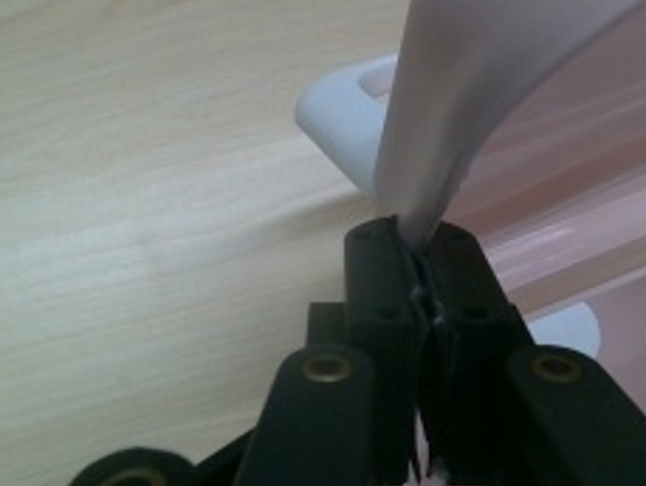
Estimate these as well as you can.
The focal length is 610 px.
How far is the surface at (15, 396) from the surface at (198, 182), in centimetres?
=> Best guess: 13.7 cm.
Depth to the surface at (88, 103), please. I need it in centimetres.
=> Maybe 31.5 cm.
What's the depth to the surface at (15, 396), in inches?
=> 11.9 in, roughly.
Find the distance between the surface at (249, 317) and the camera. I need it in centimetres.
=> The camera is 31.8 cm from the surface at (249, 317).
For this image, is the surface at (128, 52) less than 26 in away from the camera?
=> yes
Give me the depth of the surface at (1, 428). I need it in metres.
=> The depth is 0.300 m.
